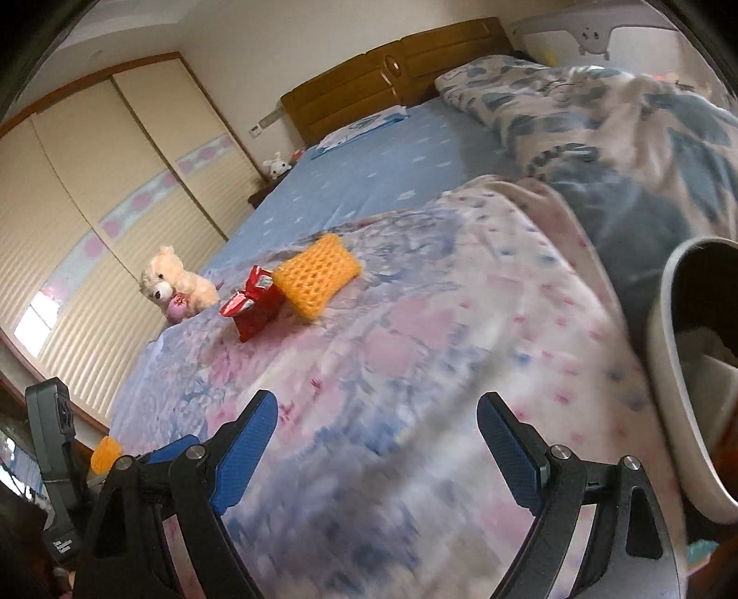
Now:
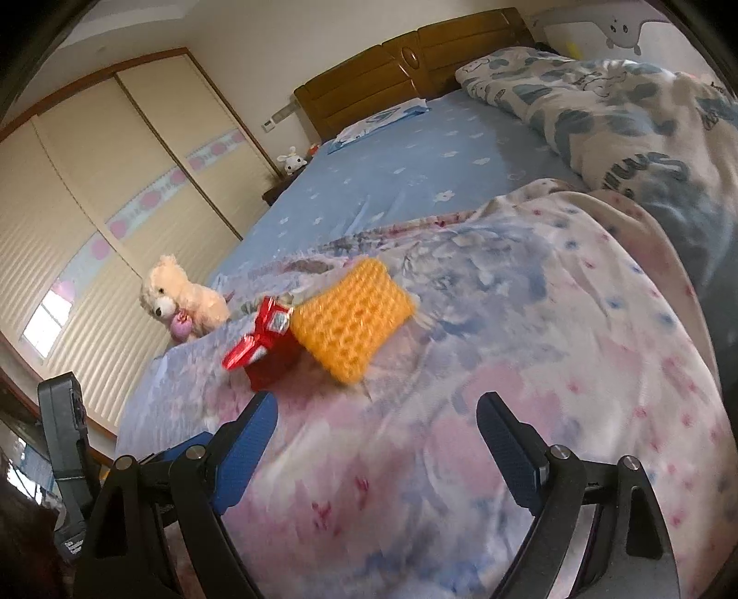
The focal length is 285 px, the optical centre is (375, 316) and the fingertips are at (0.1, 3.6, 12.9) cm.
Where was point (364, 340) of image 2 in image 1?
[322, 285]
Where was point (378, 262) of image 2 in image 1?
[334, 235]
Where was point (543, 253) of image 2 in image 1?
[458, 225]
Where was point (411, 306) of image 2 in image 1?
[358, 266]
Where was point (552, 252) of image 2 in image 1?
[466, 223]
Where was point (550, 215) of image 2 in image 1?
[472, 200]
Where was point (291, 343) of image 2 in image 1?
[272, 296]
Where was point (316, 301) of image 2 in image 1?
[290, 260]
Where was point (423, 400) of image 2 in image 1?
[361, 323]
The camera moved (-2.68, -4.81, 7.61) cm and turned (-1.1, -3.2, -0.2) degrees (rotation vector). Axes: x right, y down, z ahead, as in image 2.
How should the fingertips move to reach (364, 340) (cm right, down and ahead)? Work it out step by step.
Match in image 1: (322, 285)
Lens distortion: small
Corrected for the turn = (322, 285) rotated by (1.1, 3.2, 0.2) degrees = (338, 280)
Disparity in y = 280 - 340 = -60 px
Pixels from centre = 280 - 316 = -36 px
Depth = (focal length · move down - pixels from centre · move ahead) / disparity = (285 · (-4.81) - (-36) · 7.61) / (-60) = (-1370.85 - (-273.96)) / (-60) = -1096.89 / (-60) = 18.3 cm
Right of the camera = (x - centre x) · depth / focal length = (364 - 375) · 18.3 / 285 = -0.7 cm
Down from the camera = (y - centre y) · depth / focal length = (340 - 316) · 18.3 / 285 = 1.5 cm
Offset = (right, down, depth) - fingertips = (-0.7, 1.5, 18.3) - (0.1, 3.6, 12.9) = (-0.8, -2.1, 5.4) cm
Would the fingertips close on that exact spot? no
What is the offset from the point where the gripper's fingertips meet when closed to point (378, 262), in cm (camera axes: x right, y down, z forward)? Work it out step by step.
Match in image 1: (334, 235)
Lens distortion: too large to triangulate
Estimated depth ≈ 19.5 cm
Right of the camera = (x - centre x) · depth / focal length = (378 - 375) · 19.5 / 285 = 0.2 cm
Down from the camera = (y - centre y) · depth / focal length = (262 - 316) · 19.5 / 285 = -3.7 cm
Offset = (right, down, depth) - fingertips = (0.2, -3.7, 19.5) - (0.1, 3.6, 12.9) = (0.1, -7.3, 6.6) cm
Would the fingertips close on that exact spot? no
